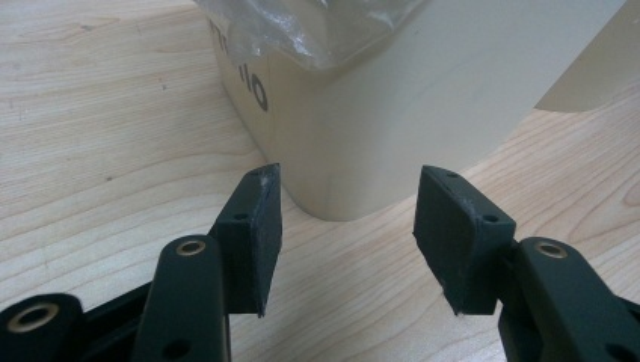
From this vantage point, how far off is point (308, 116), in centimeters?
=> 10.4
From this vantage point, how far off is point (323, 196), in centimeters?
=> 13.8
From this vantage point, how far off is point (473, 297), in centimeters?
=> 7.8
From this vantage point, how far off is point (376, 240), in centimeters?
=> 15.1
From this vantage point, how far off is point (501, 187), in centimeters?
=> 17.5
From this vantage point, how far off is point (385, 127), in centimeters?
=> 10.2
